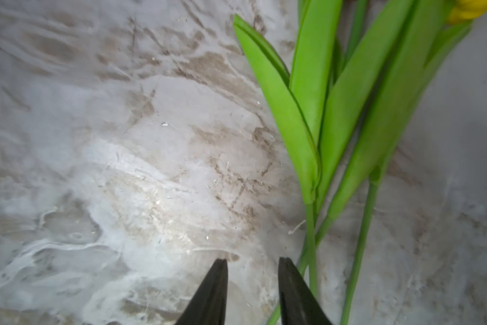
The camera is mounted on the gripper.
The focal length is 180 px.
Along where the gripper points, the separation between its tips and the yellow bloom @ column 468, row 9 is 60 millimetres.
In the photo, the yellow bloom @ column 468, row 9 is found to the right of the gripper.
